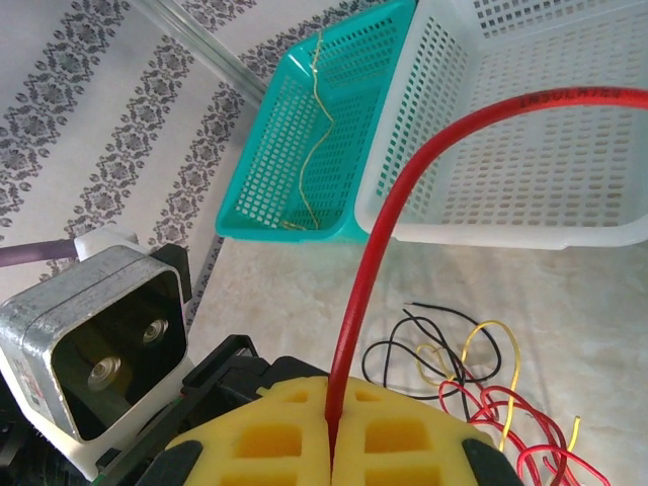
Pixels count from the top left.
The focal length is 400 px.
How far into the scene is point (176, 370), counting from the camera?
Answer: 0.153 m
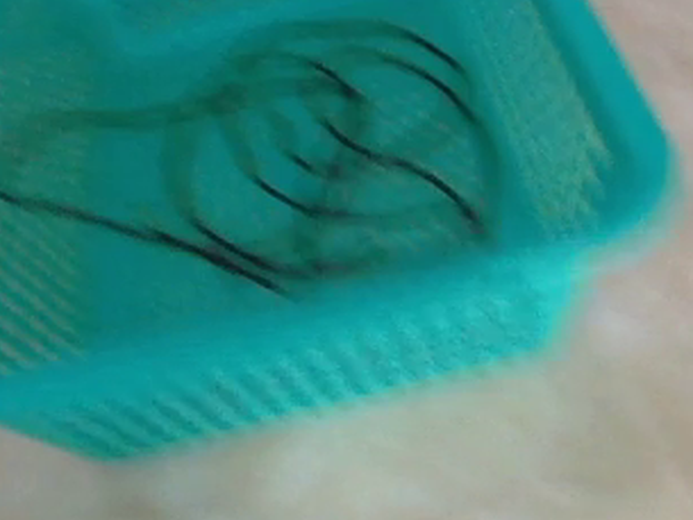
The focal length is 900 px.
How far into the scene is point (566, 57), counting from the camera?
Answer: 0.312 m
